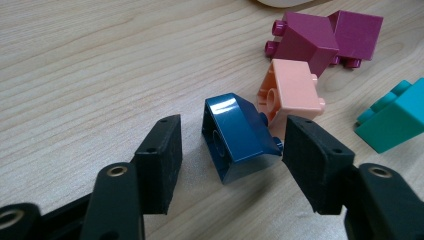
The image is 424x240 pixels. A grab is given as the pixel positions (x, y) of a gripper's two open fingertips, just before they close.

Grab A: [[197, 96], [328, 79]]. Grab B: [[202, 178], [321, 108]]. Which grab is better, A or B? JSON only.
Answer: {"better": "B", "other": "blocked"}

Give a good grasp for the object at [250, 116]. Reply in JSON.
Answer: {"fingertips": [[178, 135], [331, 129]]}

